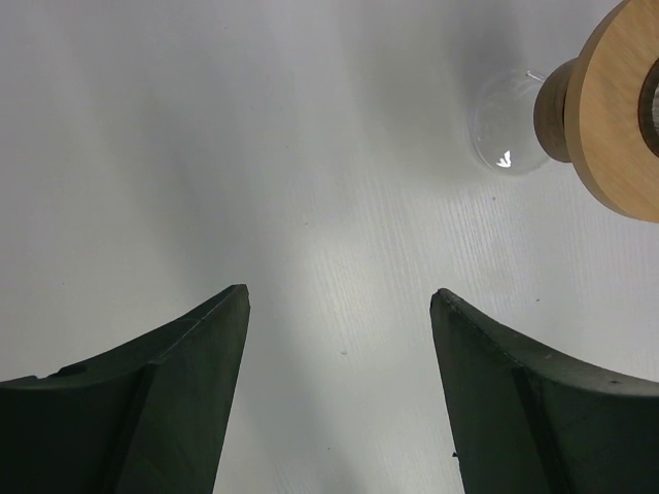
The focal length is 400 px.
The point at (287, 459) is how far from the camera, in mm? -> Around 373 mm
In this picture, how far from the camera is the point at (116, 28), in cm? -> Around 28.7 cm
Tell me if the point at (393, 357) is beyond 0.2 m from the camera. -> Yes
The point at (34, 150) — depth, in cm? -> Around 29.9 cm
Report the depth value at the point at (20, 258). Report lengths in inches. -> Around 12.3 in
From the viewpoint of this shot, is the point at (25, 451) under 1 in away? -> No
